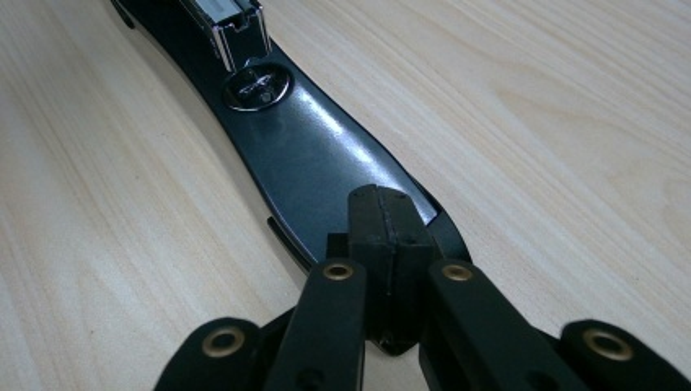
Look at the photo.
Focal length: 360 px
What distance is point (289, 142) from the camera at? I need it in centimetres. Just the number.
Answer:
12.8
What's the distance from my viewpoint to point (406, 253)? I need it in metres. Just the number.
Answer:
0.075
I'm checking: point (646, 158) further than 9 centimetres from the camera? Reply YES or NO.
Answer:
YES
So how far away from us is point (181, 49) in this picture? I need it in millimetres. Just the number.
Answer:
149
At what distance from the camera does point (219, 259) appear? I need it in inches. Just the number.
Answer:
4.9
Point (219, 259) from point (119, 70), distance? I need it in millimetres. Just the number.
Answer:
108
